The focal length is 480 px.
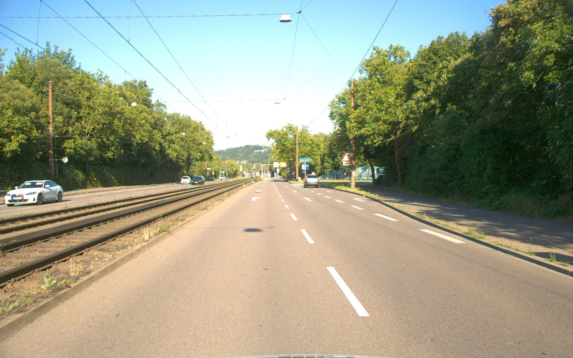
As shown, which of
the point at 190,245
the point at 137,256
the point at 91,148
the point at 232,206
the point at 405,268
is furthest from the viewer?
the point at 91,148

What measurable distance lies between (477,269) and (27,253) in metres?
8.00

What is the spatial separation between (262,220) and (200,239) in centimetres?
485

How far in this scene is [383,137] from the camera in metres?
47.2

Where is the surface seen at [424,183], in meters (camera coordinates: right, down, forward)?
(9.84, 0.49, 35.47)

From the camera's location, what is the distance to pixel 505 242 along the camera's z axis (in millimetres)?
10461

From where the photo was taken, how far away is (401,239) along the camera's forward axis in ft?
37.9

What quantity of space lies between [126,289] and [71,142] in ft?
188

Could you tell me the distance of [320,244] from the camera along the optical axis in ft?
34.6

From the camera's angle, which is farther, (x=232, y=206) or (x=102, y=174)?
(x=102, y=174)

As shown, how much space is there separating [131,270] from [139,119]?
73.2 meters

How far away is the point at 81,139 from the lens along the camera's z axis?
59.5m

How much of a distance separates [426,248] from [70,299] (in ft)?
22.8

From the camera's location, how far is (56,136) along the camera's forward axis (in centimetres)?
5585

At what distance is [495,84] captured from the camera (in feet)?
76.6

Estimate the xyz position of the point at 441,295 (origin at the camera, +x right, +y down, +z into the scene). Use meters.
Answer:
(1.92, 1.45, 6.15)

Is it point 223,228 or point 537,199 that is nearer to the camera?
point 223,228

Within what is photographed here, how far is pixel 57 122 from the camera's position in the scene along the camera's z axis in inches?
2266

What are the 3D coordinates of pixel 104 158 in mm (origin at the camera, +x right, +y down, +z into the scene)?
(-27847, -2552, 72045)

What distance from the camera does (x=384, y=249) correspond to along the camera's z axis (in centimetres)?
987

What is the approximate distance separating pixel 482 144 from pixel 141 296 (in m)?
19.8

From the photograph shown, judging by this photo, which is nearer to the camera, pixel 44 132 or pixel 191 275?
pixel 191 275

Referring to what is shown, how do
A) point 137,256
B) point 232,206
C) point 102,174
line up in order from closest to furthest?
point 137,256, point 232,206, point 102,174
